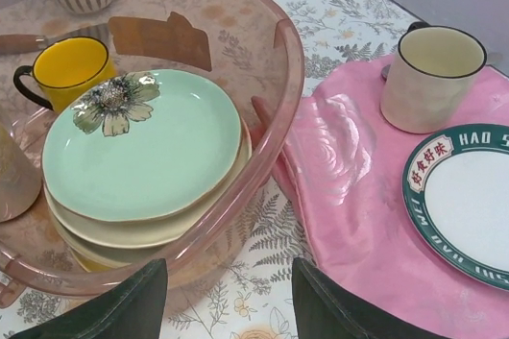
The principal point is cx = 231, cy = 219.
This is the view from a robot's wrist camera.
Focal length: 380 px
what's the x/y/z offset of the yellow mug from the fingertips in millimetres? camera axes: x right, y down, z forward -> (-182, -202, 292)
